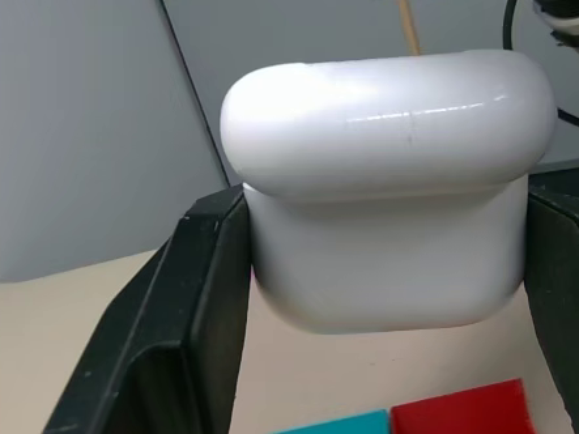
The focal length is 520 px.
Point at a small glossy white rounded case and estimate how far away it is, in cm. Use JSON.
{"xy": [383, 169], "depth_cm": 7.4}
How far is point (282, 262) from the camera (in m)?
0.09
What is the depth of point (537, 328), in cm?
8.7
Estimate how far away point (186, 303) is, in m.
0.06
